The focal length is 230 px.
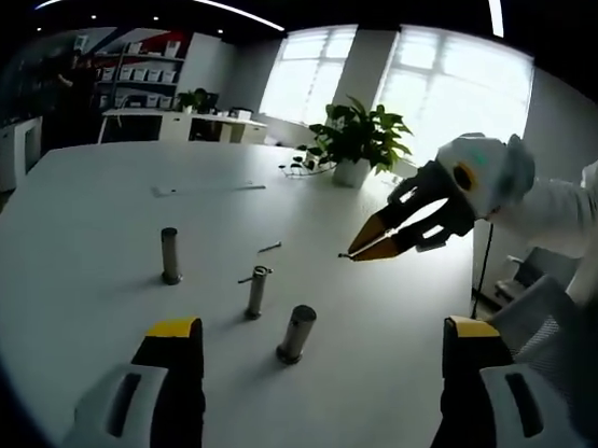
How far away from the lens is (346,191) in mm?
819

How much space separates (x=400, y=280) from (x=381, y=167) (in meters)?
0.686

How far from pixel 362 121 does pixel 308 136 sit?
258.2 centimetres

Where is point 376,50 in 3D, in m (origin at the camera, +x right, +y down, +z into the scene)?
(0.937, -2.236, 2.175)

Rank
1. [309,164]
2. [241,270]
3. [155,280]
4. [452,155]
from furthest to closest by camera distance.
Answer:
[309,164]
[241,270]
[155,280]
[452,155]

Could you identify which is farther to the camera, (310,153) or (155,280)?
(310,153)

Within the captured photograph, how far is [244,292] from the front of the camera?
26.0 cm

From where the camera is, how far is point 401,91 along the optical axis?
216.0 cm

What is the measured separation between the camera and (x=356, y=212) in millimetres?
625

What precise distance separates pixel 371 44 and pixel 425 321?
3.234 meters

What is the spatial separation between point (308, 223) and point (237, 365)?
34.2cm

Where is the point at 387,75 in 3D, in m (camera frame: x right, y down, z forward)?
(1.046, -1.830, 2.226)

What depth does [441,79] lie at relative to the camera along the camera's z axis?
5.873 feet

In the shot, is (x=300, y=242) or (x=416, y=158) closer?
(x=300, y=242)

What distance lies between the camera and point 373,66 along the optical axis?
2.262 meters

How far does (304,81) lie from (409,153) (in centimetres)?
320.3

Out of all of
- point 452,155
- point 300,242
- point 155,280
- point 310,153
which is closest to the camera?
point 452,155

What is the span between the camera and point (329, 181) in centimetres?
88.3

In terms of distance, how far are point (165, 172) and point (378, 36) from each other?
10.231 feet

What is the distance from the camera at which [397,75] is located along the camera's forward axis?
7.040 ft

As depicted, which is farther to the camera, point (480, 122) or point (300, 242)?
point (480, 122)

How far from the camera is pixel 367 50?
2252 mm

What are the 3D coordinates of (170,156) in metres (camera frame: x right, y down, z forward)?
(-0.437, -0.223, 0.662)
